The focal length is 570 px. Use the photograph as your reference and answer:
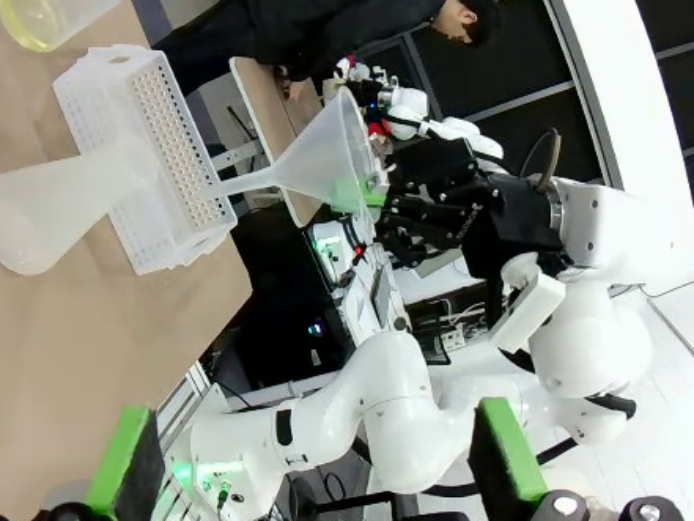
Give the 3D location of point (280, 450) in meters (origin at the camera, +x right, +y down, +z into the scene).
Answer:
(-0.099, 0.292, 0.835)

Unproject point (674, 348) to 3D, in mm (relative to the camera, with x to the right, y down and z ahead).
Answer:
(2363, 631, 3612)

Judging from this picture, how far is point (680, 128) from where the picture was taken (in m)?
4.16

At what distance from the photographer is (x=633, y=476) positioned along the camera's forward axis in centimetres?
276.7

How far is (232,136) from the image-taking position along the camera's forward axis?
12.623 feet

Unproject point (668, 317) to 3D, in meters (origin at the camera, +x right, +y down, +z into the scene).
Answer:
(2.521, 0.442, 3.974)

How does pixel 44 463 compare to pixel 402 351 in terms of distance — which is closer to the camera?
pixel 44 463

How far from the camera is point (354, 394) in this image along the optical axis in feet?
2.71

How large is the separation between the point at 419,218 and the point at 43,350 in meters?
0.36

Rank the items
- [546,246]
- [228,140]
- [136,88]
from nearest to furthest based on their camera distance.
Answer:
[546,246]
[136,88]
[228,140]

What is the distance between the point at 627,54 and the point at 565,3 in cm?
64.8

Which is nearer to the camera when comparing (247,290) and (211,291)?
(211,291)

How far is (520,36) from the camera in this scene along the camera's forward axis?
4427 mm

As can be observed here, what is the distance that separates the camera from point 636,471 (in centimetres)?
279.2

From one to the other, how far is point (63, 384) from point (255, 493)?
47.2 cm

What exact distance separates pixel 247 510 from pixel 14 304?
57.9 centimetres

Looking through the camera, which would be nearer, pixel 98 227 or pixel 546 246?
pixel 546 246

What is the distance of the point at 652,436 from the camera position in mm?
2970

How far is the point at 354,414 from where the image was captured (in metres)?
0.83

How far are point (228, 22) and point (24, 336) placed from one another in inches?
65.91

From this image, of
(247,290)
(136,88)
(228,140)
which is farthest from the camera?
(228,140)

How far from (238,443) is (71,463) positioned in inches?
15.95

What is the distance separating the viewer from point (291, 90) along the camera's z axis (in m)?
2.29
